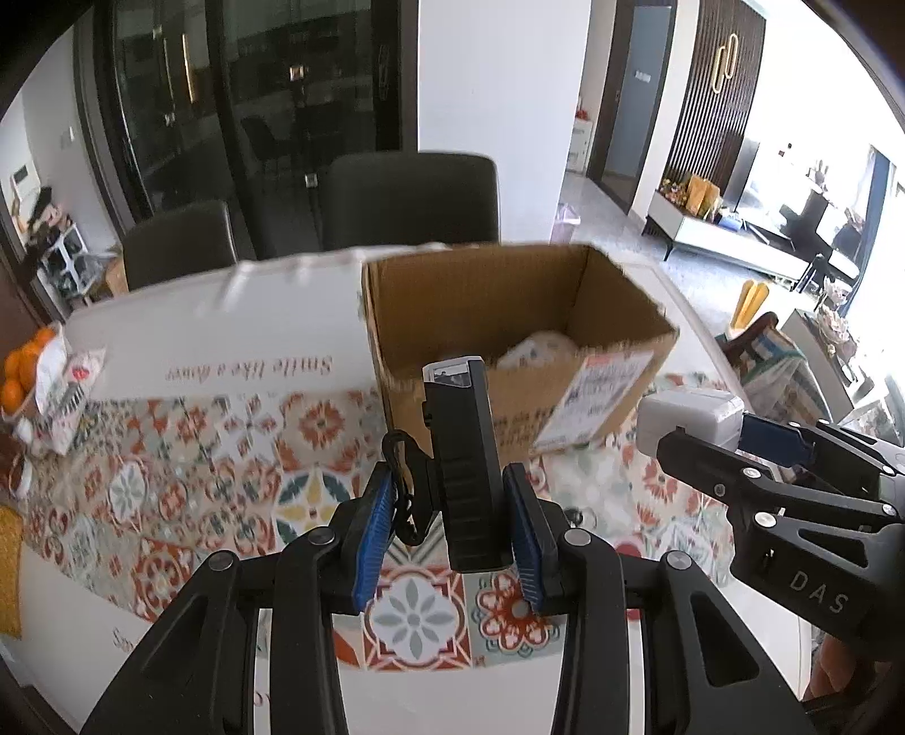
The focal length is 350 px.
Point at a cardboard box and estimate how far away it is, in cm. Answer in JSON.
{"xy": [457, 302], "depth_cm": 33.7}
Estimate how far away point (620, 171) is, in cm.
268.5
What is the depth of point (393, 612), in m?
0.249
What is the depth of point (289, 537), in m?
0.280
